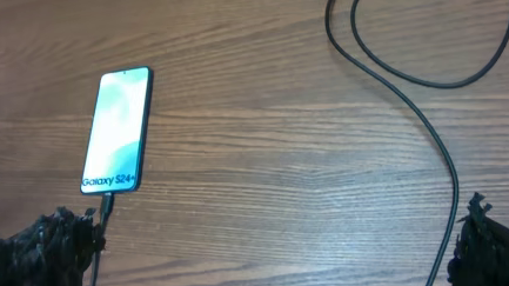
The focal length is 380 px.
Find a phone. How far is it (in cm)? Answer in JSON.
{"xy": [111, 175], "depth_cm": 43.8}
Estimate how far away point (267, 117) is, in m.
0.428
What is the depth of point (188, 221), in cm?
40.1
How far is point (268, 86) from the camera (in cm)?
44.4
